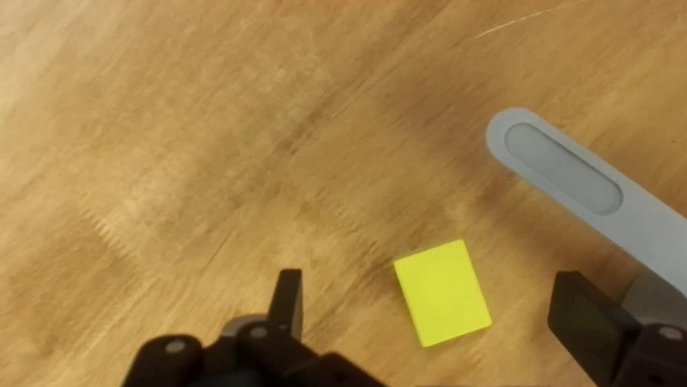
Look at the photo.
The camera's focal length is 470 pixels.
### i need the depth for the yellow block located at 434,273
17.5 centimeters

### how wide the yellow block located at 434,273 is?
2.7 centimeters

